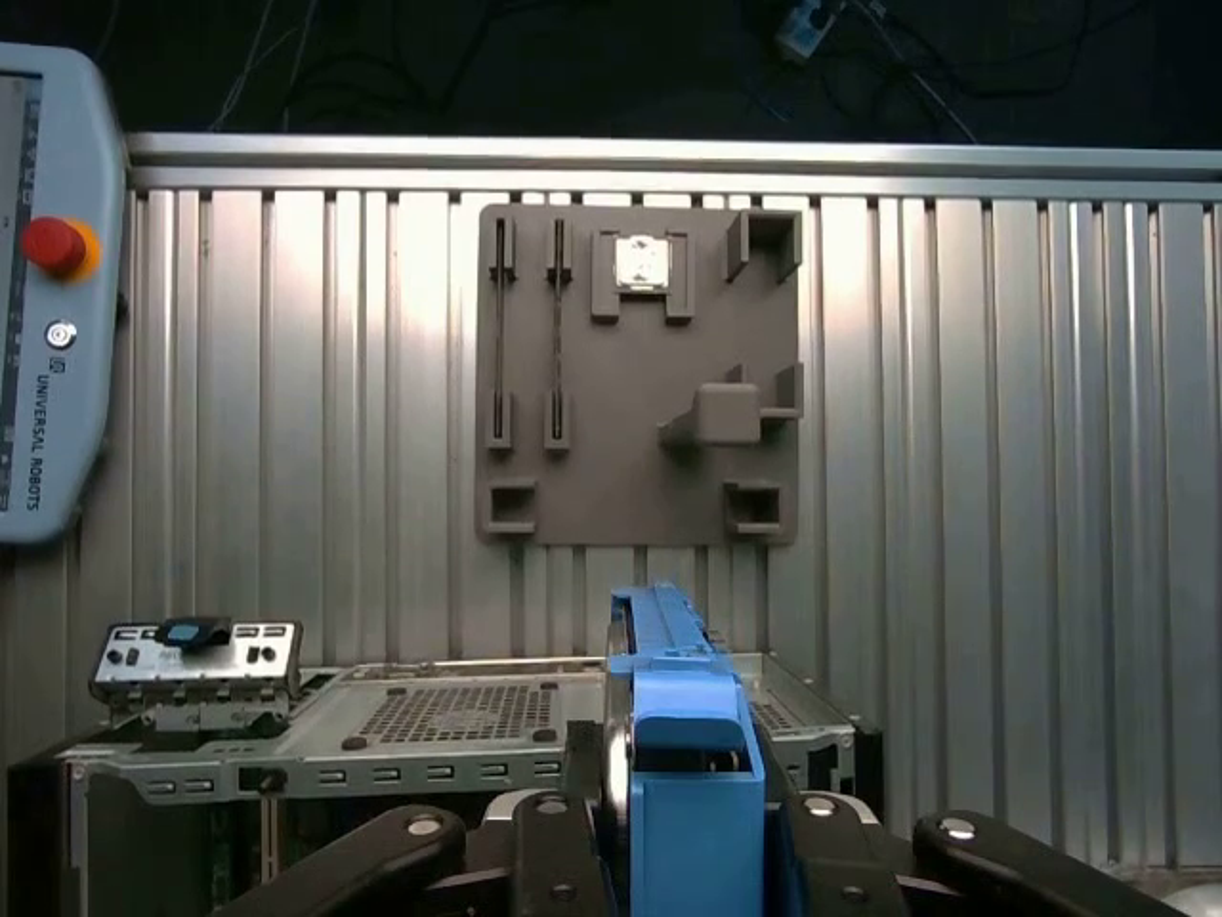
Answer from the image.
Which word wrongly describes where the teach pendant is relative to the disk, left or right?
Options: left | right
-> right
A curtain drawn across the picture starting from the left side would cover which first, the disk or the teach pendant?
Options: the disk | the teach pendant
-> the teach pendant
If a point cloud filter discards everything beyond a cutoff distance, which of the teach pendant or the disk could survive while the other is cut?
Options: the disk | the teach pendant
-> the disk
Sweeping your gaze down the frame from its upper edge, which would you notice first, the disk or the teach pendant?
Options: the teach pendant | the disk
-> the teach pendant
